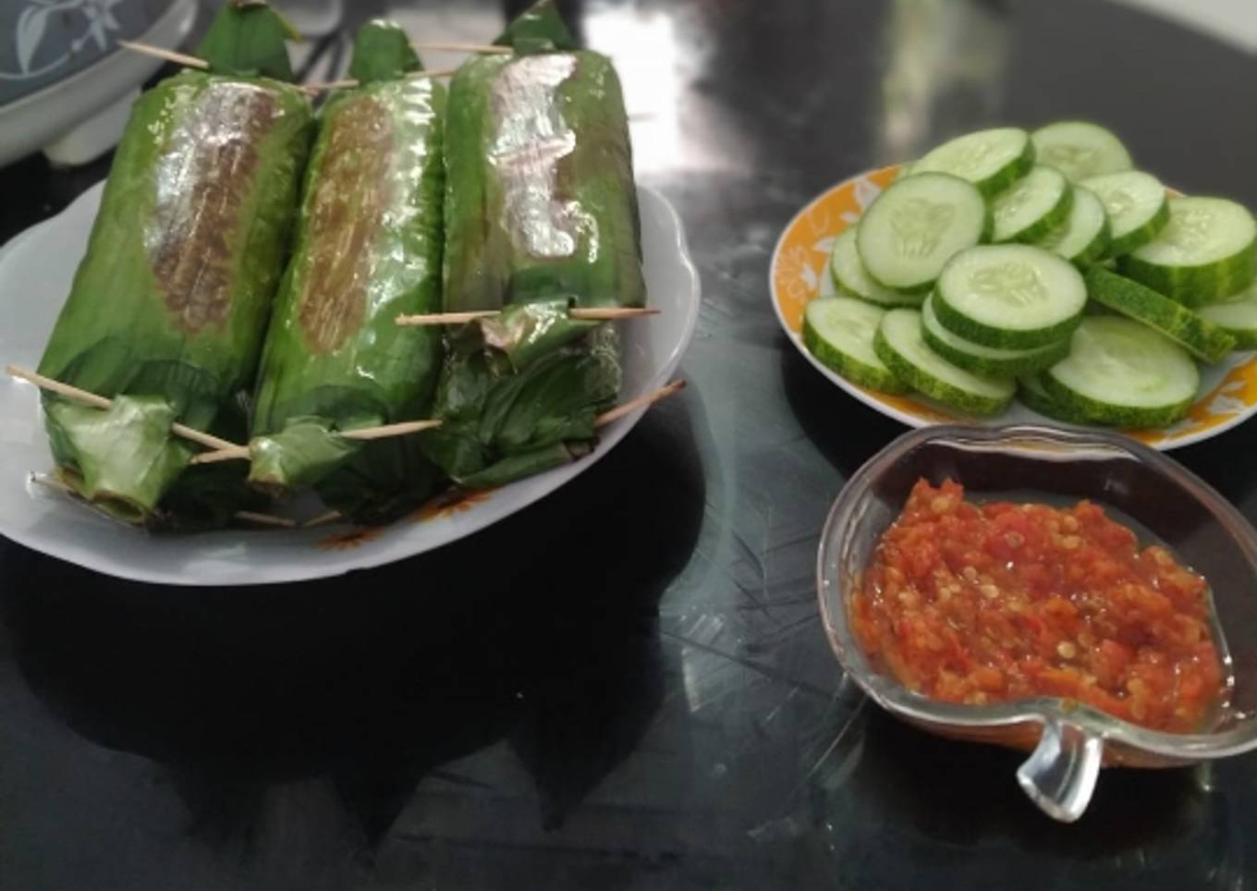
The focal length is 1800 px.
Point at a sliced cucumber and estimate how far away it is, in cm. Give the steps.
Location: (1123, 374)
Edge pixels: (1048, 369), (1200, 386)
Size in pixels = √((1200 − 1048)² + (386 − 369)²) = 153 px
Physical size ≈ 4.3 cm
Distance = focal length × physical size ÷ size in pixels = 1800 × 4.3 ÷ 153 = 50.6 cm
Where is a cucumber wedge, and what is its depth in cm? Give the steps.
Location: (1009, 297)
Edge pixels: (934, 293), (1086, 299)
Size in pixels = √((1086 − 934)² + (299 − 293)²) = 152 px
Physical size ≈ 4.3 cm
Distance = focal length × physical size ÷ size in pixels = 1800 × 4.3 ÷ 152 = 50.9 cm
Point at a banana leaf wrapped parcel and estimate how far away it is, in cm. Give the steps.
Location: (359, 293)
Edge pixels: (332, 504), (393, 25)
Size in pixels = √((393 − 332)² + (504 − 25)²) = 483 px
Physical size ≈ 13.2 cm
Distance = focal length × physical size ÷ size in pixels = 1800 × 13.2 ÷ 483 = 49.2 cm
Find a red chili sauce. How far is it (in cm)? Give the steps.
Location: (1039, 610)
Edge pixels: (868, 569), (1217, 655)
Size in pixels = √((1217 − 868)² + (655 − 569)²) = 359 px
Physical size ≈ 8.8 cm
Distance = focal length × physical size ÷ size in pixels = 1800 × 8.8 ÷ 359 = 44.1 cm
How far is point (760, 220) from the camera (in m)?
0.626
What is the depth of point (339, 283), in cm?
49.7
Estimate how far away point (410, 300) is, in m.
0.495
